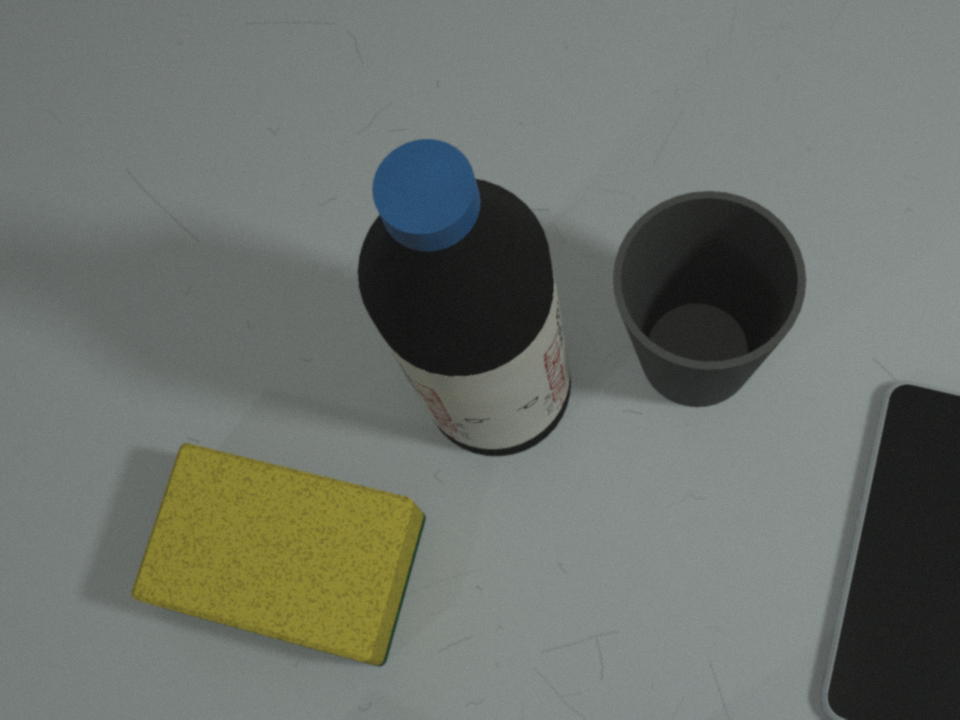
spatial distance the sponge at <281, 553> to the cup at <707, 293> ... 212 mm.
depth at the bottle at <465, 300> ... 393 mm.
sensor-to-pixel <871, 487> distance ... 519 mm.
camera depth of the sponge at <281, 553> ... 511 mm.
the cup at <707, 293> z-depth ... 545 mm.
